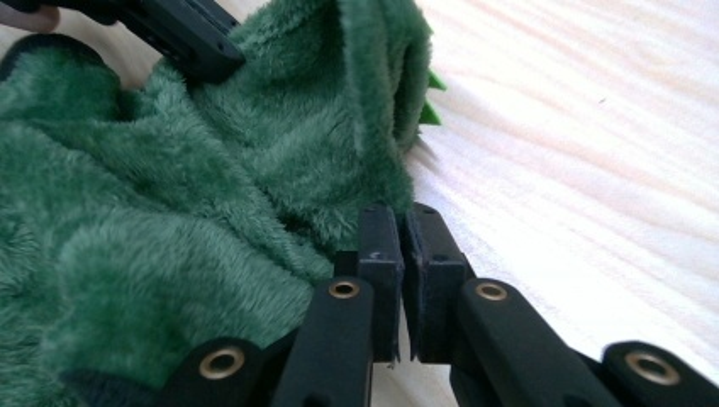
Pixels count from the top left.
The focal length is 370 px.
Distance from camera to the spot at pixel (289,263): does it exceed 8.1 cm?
Yes.
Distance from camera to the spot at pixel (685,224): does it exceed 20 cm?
No.
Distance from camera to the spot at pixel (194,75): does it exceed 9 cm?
Yes.
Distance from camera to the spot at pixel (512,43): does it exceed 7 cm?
Yes.
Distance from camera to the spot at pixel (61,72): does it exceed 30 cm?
No.
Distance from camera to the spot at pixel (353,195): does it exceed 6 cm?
Yes.
